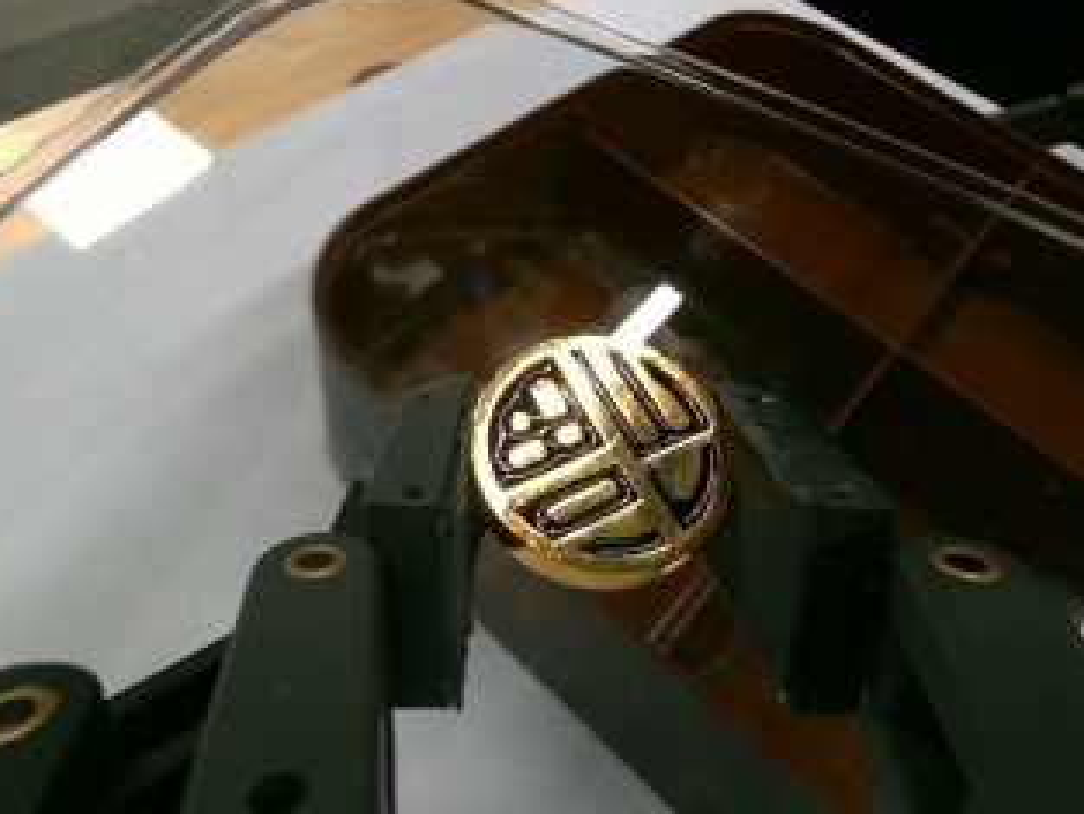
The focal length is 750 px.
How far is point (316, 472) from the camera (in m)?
0.23
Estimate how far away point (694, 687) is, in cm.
14.4
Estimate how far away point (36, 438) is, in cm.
21.7
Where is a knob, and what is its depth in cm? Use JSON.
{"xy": [597, 458], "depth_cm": 8.9}
